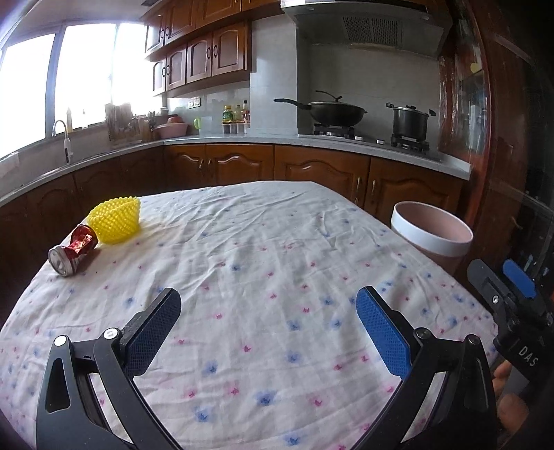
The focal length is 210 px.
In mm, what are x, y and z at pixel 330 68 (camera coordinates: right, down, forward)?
(423, -1057, 1081)

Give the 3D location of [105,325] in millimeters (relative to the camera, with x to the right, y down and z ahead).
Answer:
(-170, 103, 159)

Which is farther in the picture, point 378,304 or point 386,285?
point 386,285

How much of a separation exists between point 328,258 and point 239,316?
14.6 cm

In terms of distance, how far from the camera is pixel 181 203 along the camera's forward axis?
46.2 centimetres

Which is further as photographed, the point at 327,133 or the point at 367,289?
the point at 327,133

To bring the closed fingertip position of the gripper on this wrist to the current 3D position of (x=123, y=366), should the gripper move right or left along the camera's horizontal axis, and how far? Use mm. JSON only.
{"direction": "left", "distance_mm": 50}

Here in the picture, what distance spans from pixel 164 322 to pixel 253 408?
0.309 feet

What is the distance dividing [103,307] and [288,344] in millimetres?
208

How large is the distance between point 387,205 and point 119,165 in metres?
1.52

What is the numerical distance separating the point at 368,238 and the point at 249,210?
22.9cm

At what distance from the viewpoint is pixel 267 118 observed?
121.9 centimetres

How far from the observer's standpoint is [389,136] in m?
1.10

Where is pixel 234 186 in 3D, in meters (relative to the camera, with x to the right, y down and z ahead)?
(-0.089, -0.113, 0.571)

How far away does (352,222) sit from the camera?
1.236ft

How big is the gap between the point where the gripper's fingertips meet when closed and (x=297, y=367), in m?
0.08

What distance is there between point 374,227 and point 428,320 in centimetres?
21.8

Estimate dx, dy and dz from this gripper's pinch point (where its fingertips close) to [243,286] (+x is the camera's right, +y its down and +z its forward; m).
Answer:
(-0.025, 0.030, 0.100)

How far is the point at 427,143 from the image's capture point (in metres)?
0.76

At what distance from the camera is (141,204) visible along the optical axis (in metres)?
0.47

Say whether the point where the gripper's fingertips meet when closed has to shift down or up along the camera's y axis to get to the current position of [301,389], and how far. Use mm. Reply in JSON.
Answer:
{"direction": "down", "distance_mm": 85}

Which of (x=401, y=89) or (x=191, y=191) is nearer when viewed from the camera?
(x=191, y=191)

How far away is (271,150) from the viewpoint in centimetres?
97.7

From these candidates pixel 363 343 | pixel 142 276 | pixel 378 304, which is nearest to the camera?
pixel 378 304

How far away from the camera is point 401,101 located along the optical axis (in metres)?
0.96

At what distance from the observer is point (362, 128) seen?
117.3 cm

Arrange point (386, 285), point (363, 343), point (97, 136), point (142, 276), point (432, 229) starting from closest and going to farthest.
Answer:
point (363, 343) < point (386, 285) < point (142, 276) < point (432, 229) < point (97, 136)
